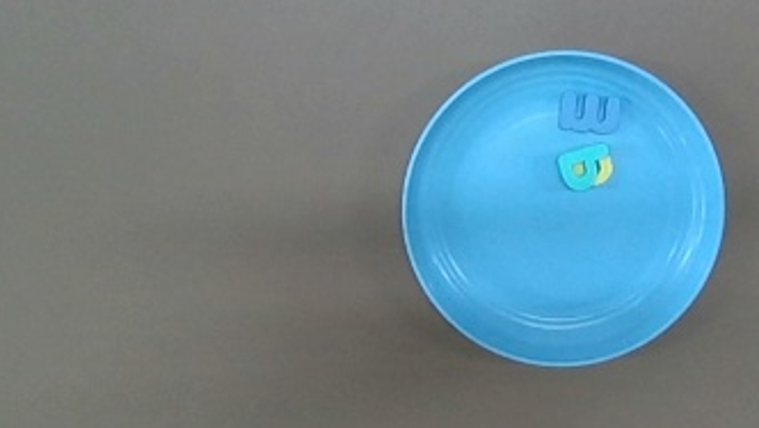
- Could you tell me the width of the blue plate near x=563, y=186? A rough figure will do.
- 196 mm.
